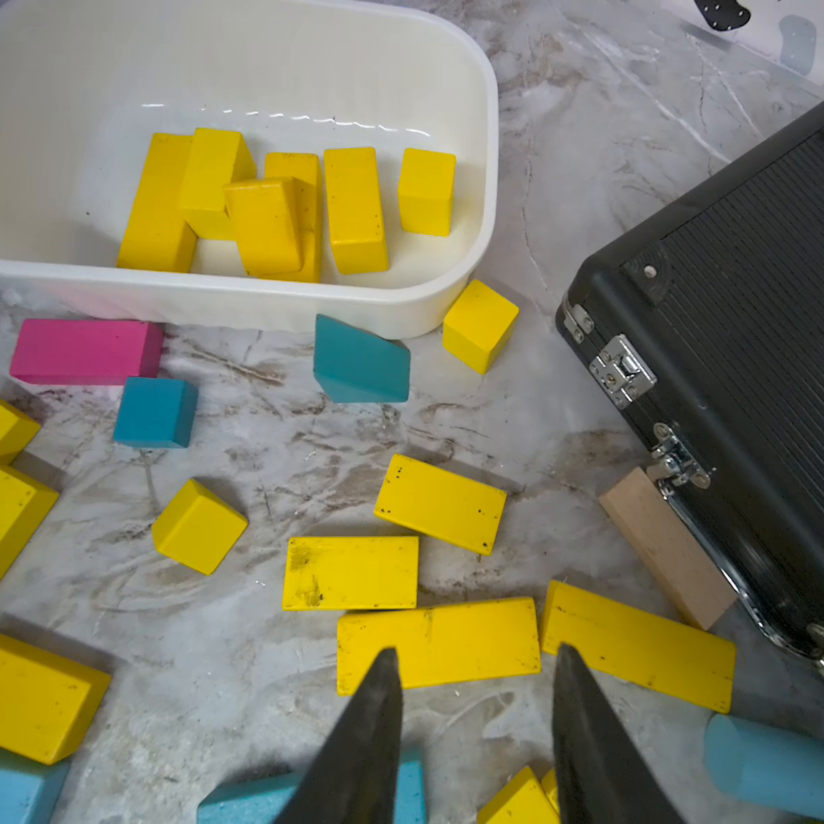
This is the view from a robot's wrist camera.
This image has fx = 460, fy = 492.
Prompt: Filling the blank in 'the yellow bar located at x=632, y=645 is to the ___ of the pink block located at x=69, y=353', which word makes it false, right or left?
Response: Left

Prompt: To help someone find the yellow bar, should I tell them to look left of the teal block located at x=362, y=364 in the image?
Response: No

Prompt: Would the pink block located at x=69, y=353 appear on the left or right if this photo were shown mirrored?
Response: Right

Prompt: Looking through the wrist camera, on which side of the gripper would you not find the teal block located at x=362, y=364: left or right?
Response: Right

